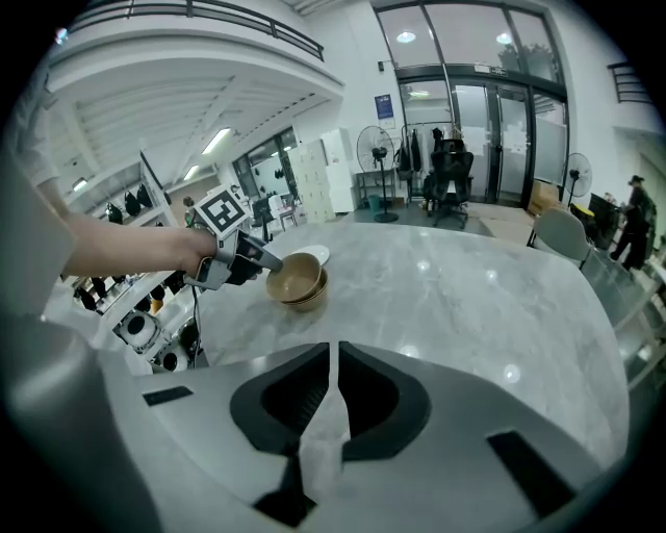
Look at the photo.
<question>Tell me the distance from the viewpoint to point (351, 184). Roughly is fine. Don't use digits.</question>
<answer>two hundred eighty-six centimetres</answer>
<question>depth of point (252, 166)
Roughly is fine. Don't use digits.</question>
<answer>four hundred fifty-six centimetres</answer>
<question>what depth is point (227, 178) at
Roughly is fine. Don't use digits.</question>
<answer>four hundred sixty-seven centimetres</answer>
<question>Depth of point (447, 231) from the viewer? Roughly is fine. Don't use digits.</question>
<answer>forty-four centimetres</answer>
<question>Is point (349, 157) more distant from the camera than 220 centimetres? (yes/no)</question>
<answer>yes</answer>
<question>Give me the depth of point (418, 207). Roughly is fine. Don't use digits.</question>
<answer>two hundred sixty-three centimetres</answer>
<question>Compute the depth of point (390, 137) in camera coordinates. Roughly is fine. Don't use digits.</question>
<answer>two hundred thirty-six centimetres</answer>
